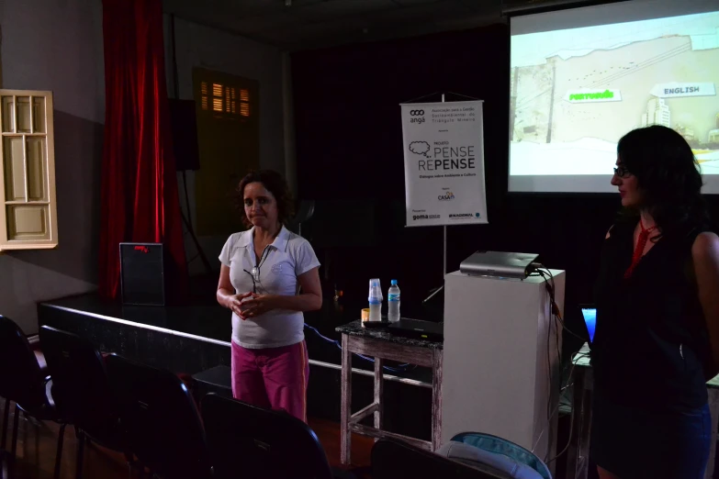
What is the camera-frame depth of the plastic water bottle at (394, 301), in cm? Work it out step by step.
Edges: (394, 279), (393, 322)
Physical size across the view ≈ 20.2 cm
Size in pixels = √((394 - 393)² + (322 - 279)²) = 43 px
Focal length ≈ 550 px
Depth = focal length · physical size / size in pixels = 550 · 20.2 / 43 = 258.4 cm
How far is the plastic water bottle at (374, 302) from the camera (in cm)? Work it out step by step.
Edges: (375, 278), (375, 321)
Physical size across the view ≈ 20.1 cm
Size in pixels = 321 - 278 = 43 px
Depth = focal length · physical size / size in pixels = 550 · 20.1 / 43 = 257.1 cm
